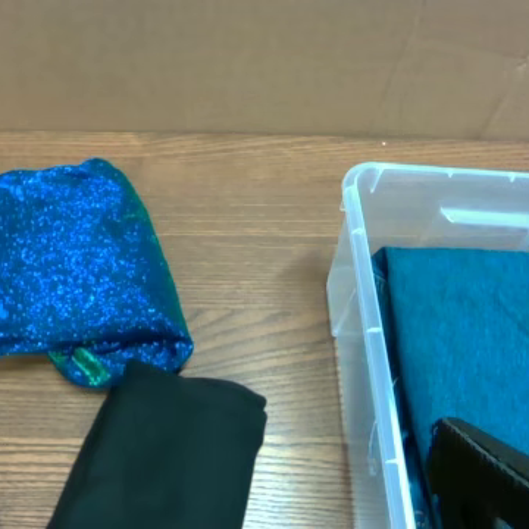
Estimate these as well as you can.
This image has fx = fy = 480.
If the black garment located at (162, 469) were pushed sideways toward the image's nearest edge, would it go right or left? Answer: left
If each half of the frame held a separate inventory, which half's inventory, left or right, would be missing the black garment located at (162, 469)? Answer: right
